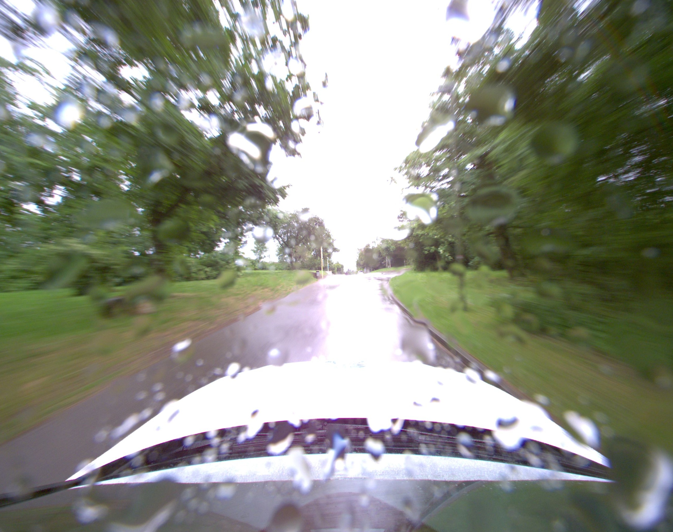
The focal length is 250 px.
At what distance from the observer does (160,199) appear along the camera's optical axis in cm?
777

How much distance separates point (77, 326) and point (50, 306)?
9.24 feet

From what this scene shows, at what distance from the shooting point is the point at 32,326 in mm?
4950

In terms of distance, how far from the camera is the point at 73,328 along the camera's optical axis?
16.1ft

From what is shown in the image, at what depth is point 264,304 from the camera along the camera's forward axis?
374 inches

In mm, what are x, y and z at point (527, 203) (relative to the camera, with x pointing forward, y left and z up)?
(7992, -5908, 1912)

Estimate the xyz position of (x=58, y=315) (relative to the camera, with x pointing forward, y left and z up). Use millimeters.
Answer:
(5719, 6430, -1144)

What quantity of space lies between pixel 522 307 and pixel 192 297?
9.07 m

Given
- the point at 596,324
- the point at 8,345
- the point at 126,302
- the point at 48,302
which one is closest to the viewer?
the point at 596,324

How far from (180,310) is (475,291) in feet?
29.5

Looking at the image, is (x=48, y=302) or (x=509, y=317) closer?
(x=509, y=317)

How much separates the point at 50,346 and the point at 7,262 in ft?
38.6

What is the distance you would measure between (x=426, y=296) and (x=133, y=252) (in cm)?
1468

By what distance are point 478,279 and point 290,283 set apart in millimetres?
10596

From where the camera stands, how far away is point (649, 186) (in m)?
2.59

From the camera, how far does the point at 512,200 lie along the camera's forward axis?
30.9ft

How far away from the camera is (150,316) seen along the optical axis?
593 cm

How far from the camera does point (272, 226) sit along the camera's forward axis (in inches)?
869

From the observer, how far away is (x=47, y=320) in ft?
17.8

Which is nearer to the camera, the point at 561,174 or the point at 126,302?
the point at 561,174

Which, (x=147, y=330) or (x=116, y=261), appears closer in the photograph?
(x=147, y=330)

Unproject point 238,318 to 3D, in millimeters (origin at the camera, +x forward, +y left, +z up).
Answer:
(7244, 2959, -1543)

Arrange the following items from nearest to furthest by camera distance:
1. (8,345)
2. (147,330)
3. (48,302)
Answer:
(8,345), (147,330), (48,302)
